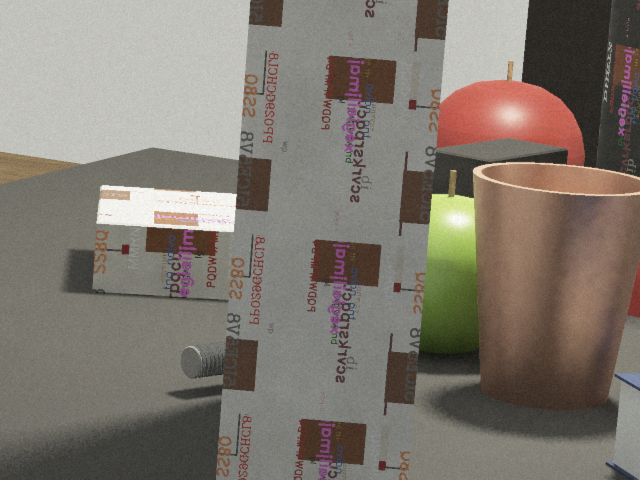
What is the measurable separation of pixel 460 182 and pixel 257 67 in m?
0.436

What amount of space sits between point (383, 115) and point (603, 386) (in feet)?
0.889

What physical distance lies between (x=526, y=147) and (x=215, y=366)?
292 millimetres

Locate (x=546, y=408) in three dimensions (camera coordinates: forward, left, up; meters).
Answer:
(0.962, -0.082, -0.061)

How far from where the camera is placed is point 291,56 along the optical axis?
0.726 m

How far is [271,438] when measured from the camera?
74.7cm

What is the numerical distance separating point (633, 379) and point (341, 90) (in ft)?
0.664

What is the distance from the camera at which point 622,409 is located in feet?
2.910

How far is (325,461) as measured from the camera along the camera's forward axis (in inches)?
29.42

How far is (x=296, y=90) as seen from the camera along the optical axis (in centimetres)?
72.8

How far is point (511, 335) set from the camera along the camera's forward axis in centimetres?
95.9

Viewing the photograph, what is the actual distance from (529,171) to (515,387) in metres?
0.087

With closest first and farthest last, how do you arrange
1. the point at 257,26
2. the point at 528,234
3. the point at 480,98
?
the point at 257,26 < the point at 528,234 < the point at 480,98

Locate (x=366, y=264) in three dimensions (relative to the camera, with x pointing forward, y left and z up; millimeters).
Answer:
(736, -13, -7)

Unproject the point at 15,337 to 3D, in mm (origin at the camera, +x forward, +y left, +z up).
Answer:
(1009, 115, -37)

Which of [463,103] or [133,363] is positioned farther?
[463,103]

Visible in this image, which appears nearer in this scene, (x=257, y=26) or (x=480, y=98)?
(x=257, y=26)

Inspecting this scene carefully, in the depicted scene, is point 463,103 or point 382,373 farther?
point 463,103

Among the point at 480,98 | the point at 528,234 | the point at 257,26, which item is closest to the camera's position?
the point at 257,26

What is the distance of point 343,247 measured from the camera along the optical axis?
0.736 m

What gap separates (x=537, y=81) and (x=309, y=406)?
98.88 inches

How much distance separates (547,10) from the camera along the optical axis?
3212mm

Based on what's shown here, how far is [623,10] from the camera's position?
1.127 metres
